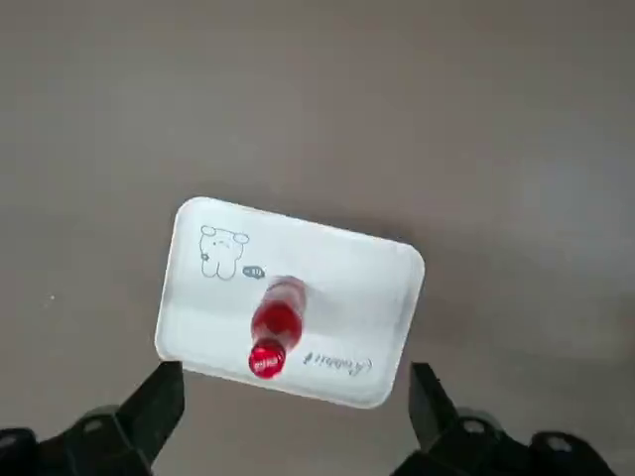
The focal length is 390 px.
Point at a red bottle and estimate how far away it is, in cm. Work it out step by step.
Position in the image: (276, 322)
Edges: (251, 324), (301, 330)
Apparent size = √((301 - 251)² + (330 - 324)²) = 50 px
True size ≈ 4.7 cm
Distance = focal length × true size / apparent size = 390 × 4.7 / 50 = 36.7 cm
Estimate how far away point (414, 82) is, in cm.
44.9
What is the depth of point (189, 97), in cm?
45.2
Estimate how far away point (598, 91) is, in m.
0.449
